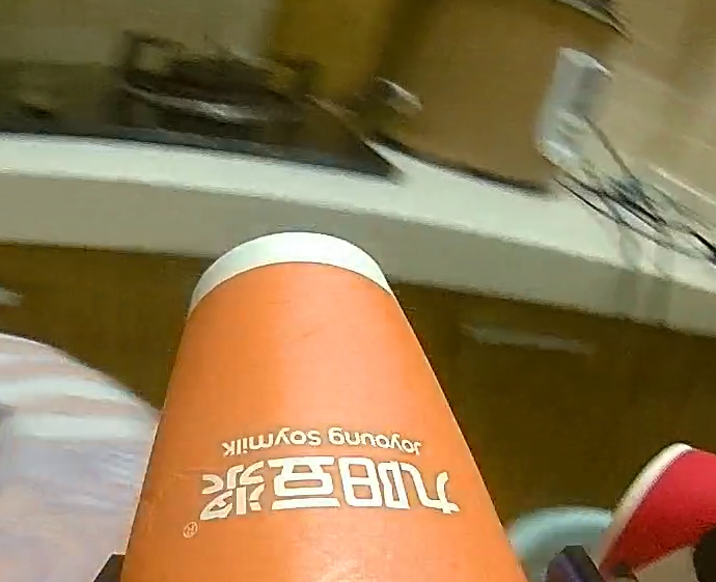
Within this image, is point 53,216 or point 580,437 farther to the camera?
point 580,437

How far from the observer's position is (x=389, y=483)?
0.310 feet

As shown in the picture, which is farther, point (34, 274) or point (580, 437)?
point (580, 437)

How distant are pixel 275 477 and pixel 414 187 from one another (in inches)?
18.66

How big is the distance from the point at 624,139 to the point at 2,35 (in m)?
1.11

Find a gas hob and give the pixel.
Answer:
(203, 84)

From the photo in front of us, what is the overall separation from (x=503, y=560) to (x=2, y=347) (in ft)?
1.20

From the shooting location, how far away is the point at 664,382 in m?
0.64

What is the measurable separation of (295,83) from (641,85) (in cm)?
75.9

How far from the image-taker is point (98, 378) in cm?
36.9

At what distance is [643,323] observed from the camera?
0.59 metres

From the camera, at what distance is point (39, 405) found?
325mm

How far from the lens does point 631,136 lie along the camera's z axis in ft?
3.82

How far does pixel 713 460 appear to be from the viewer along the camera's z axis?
156mm

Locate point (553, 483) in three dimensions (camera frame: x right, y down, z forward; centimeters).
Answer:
(22.2, 21.2, 66.9)

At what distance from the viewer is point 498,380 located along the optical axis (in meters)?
0.57

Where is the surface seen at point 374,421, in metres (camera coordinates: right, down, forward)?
(0.003, 0.022, 0.104)

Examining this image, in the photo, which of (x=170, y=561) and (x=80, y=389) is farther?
(x=80, y=389)
